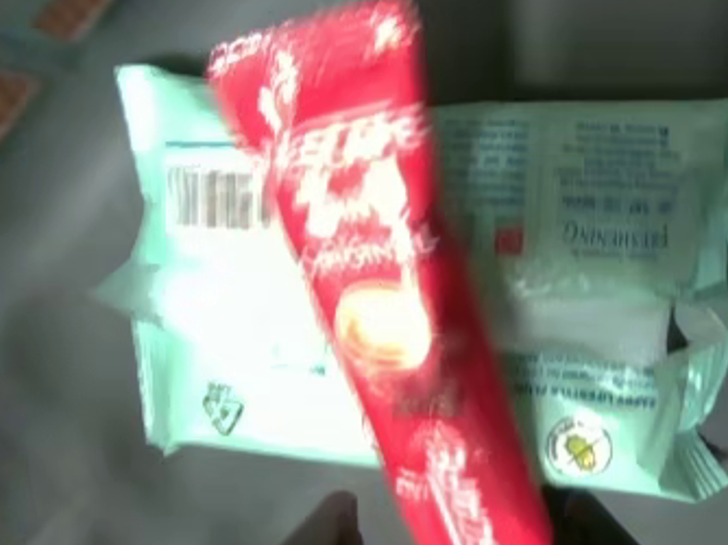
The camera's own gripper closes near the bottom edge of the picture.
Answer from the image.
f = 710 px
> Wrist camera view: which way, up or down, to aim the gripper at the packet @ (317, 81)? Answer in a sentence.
It's up.
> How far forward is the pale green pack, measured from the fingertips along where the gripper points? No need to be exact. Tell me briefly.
60 mm from the fingertips.
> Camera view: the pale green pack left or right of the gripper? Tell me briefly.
Right.
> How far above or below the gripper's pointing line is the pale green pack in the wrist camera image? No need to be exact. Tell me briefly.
Target offset 28 mm up.
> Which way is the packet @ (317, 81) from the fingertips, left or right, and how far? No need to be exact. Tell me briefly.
20 mm to the left, approximately.
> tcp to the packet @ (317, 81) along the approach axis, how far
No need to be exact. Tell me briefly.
Approx. 44 mm.
